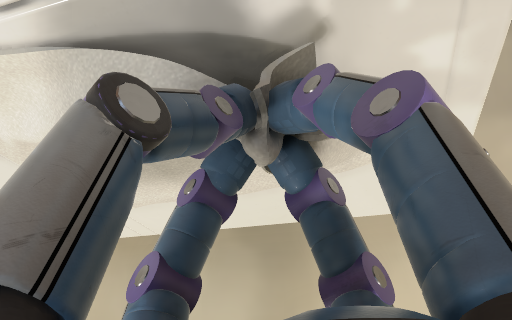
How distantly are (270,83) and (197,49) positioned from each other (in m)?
0.060

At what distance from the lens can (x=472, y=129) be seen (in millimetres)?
264

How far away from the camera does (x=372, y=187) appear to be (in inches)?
13.68

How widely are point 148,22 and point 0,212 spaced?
0.149 meters

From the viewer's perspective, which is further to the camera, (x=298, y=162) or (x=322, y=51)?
(x=322, y=51)

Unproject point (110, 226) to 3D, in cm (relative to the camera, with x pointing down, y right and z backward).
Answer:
(1.3, -2.8, -7.2)

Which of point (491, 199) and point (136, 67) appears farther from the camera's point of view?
point (136, 67)

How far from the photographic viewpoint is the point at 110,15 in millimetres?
185

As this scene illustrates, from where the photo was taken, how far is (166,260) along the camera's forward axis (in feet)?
0.480

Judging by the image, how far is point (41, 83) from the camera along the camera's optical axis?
0.218m

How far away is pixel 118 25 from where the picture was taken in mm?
190

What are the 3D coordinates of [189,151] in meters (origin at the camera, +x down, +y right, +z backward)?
(-0.003, -0.021, -0.120)

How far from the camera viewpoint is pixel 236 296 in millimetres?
516

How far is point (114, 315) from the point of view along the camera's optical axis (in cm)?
55.7

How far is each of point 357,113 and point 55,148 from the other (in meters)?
0.073

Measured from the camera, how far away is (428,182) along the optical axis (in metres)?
0.071

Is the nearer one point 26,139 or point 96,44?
point 96,44

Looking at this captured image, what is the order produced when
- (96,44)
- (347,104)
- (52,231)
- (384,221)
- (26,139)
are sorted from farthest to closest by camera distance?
(384,221) → (26,139) → (96,44) → (347,104) → (52,231)

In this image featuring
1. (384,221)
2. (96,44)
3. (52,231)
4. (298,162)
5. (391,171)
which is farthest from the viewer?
(384,221)

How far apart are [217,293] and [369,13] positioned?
44.3 cm

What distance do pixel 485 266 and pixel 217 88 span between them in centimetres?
10.4

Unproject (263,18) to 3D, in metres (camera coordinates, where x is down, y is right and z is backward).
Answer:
(-0.069, 0.004, -0.185)

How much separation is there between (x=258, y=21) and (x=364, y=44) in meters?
0.057
